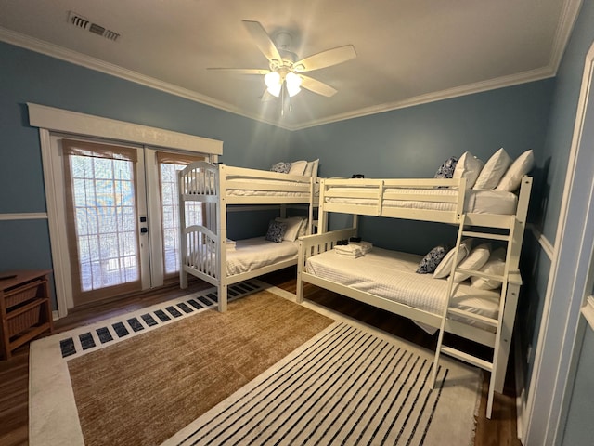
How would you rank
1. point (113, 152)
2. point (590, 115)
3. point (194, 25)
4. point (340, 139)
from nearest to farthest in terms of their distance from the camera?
point (590, 115) < point (194, 25) < point (113, 152) < point (340, 139)

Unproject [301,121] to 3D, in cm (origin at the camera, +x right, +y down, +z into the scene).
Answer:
(8, -186, 433)

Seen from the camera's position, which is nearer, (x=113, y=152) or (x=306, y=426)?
(x=306, y=426)

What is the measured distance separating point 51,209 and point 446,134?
4536mm

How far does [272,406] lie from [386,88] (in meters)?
3.41

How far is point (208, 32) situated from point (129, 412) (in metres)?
2.81

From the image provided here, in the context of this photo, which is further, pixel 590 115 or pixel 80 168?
pixel 80 168

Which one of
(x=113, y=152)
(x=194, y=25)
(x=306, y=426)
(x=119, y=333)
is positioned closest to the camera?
(x=306, y=426)

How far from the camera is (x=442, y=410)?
60.7 inches

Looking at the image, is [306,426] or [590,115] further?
[306,426]

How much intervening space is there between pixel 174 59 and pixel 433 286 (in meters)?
3.33

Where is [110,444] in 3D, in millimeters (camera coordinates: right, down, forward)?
(-1011, 1202, 1285)

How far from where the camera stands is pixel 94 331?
2.26 m

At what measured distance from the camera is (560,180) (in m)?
1.54

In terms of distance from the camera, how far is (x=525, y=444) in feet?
4.29

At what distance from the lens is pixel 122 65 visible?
2.56m

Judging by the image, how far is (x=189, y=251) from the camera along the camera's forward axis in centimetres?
321

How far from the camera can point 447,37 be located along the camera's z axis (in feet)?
6.30

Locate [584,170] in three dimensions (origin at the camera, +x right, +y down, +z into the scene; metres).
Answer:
(1.30, -0.24, 1.07)

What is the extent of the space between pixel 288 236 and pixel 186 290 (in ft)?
5.54

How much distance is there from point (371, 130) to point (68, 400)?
167 inches

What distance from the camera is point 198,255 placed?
3.05 m

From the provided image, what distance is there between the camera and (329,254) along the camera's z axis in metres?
3.08
